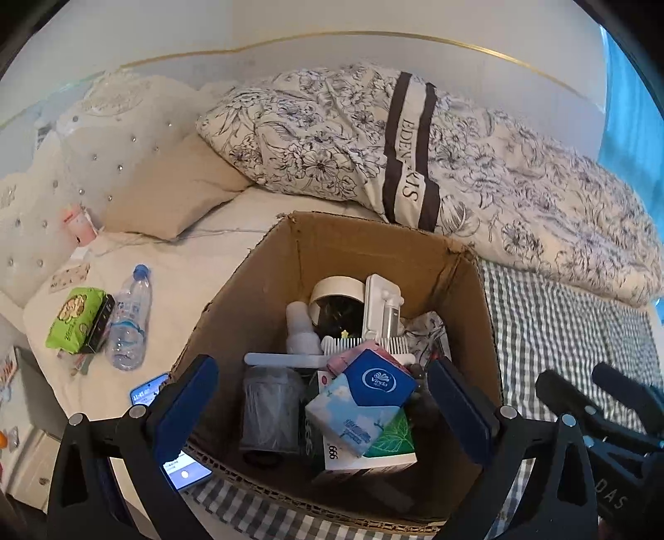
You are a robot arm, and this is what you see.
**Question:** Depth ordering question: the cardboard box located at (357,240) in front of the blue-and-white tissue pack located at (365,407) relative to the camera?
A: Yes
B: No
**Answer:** B

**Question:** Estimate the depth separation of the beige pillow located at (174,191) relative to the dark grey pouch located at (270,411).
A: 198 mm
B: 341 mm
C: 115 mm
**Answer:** B

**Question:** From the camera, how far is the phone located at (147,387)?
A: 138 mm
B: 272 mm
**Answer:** B

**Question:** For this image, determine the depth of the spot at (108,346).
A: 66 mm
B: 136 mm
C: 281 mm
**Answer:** C

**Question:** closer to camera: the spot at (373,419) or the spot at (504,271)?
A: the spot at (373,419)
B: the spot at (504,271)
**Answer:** A

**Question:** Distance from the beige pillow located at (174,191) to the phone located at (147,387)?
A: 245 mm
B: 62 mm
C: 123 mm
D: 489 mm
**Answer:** D

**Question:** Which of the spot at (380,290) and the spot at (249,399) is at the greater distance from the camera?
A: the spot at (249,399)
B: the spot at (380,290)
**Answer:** B

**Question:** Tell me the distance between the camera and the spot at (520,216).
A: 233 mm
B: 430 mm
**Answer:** B

